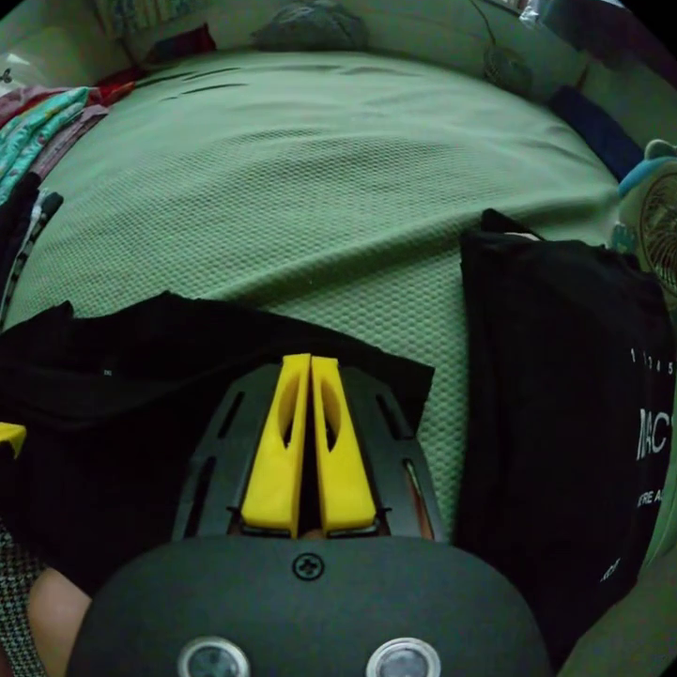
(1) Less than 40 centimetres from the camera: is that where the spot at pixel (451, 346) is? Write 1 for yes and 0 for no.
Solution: 1
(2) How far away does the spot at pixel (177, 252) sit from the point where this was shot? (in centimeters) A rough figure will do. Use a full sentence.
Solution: Looking through the camera, the spot at pixel (177, 252) is about 23 centimetres away.
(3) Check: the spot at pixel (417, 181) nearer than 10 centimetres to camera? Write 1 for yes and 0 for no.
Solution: 0
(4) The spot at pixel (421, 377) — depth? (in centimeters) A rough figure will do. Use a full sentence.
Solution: The camera is separated from the spot at pixel (421, 377) by 18 centimetres.
